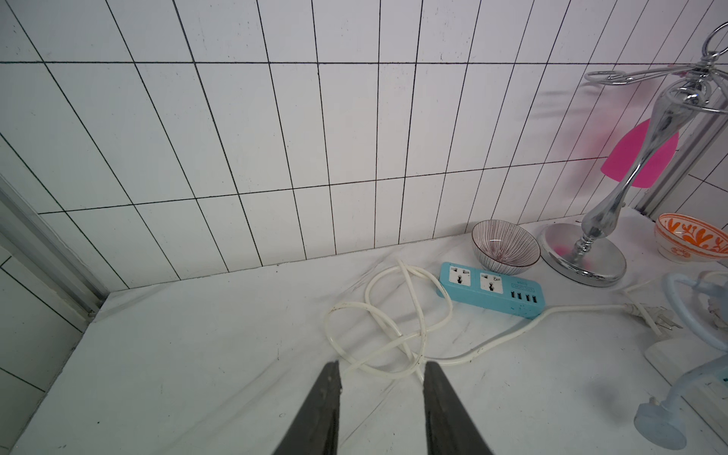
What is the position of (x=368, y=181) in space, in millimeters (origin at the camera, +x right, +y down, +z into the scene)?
(-13, -72, 416)

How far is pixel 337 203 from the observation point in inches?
16.71

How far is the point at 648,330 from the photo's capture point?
390 mm

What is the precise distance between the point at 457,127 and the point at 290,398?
1.377ft

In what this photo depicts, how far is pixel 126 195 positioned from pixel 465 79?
47.7cm

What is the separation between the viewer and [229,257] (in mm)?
427

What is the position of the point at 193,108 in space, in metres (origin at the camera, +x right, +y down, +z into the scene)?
(-0.212, -0.130, 0.295)

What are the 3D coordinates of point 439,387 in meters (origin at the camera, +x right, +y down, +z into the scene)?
(0.019, 0.046, 0.079)

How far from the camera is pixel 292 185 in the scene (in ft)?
1.263

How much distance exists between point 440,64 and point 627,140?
1.262 ft

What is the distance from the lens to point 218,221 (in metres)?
0.384

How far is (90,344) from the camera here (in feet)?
1.098

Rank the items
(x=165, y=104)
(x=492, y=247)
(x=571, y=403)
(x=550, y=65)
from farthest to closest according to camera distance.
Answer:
(x=492, y=247), (x=550, y=65), (x=571, y=403), (x=165, y=104)

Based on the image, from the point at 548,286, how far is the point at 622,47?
37.1 cm

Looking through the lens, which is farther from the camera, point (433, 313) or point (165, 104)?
point (433, 313)

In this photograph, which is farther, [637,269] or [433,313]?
[637,269]

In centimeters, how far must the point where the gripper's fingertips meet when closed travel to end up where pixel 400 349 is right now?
27.4

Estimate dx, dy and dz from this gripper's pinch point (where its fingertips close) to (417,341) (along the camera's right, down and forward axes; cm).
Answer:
(5.7, 9.8, 26.4)

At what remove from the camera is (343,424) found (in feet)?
0.937

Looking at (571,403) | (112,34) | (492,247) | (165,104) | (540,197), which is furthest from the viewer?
(540,197)

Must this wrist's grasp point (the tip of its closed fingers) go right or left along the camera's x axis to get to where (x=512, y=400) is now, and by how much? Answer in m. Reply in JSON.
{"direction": "right", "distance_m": 0.164}

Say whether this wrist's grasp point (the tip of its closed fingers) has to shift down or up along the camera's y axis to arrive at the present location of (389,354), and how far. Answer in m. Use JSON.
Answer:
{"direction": "down", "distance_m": 0.108}

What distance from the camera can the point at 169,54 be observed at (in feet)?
0.861

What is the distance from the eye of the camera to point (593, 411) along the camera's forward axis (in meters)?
0.307

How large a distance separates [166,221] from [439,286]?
16.17 inches

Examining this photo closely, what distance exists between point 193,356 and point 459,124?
1.591ft

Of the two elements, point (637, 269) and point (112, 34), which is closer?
point (112, 34)
